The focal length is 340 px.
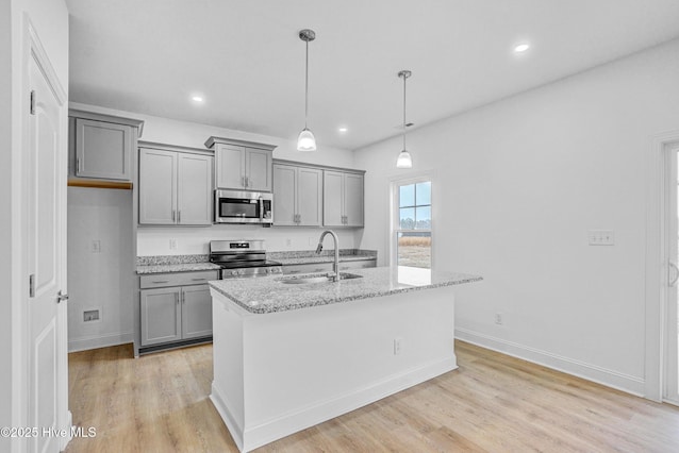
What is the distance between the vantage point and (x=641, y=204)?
259 centimetres

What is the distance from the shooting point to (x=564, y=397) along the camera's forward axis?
258 centimetres

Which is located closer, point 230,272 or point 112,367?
point 112,367

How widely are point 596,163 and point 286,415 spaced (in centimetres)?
310

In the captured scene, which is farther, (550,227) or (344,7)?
(550,227)

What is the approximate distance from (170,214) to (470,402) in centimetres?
348

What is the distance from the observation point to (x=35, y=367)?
145cm

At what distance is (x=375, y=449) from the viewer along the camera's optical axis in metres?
1.97

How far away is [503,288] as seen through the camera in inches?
138

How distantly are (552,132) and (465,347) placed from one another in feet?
7.65

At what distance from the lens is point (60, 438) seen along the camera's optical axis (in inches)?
75.8

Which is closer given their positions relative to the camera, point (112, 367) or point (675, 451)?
point (675, 451)

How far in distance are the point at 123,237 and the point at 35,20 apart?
2865mm

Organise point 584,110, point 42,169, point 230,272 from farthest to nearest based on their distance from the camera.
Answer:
point 230,272
point 584,110
point 42,169

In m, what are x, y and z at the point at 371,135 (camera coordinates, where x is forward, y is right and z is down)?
(4.87, 0.47, -1.31)

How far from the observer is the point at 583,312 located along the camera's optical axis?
292cm

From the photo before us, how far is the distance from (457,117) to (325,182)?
2.07m

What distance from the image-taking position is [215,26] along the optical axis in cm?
229

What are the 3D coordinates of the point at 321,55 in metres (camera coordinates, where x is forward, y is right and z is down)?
(2.67, -0.14, -1.35)

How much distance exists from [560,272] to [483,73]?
1907mm

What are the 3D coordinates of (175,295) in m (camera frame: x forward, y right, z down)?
(3.59, -1.74, 0.73)

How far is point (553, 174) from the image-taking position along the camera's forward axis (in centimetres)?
312

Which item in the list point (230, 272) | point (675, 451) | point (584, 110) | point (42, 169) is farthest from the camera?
point (230, 272)
